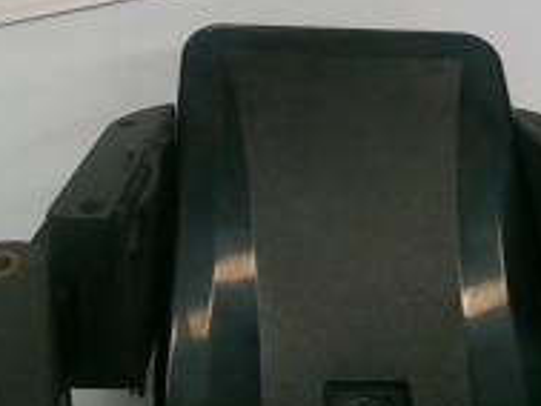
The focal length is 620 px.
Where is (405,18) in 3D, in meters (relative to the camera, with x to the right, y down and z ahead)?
(0.030, -0.042, 0.137)

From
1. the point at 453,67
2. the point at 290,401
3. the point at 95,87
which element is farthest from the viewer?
the point at 95,87

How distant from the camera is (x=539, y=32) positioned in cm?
14.1

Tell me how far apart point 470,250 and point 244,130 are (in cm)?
3.4

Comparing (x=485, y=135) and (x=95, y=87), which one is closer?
(x=485, y=135)

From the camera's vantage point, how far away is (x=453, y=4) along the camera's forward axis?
5.51 inches

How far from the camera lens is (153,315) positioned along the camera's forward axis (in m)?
0.081

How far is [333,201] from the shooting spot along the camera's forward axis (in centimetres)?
8.0

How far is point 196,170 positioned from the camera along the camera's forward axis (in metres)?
0.084

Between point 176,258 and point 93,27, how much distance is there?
70 millimetres

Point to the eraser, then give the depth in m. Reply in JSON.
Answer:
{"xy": [336, 275], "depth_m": 0.076}

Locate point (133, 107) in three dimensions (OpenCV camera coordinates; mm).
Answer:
(-27, -19, 123)

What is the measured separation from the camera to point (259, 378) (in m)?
0.070

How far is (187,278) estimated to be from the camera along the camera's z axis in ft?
0.253

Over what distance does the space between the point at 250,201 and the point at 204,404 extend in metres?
0.025

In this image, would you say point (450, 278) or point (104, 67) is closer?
point (450, 278)

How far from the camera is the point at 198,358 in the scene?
2.86 inches
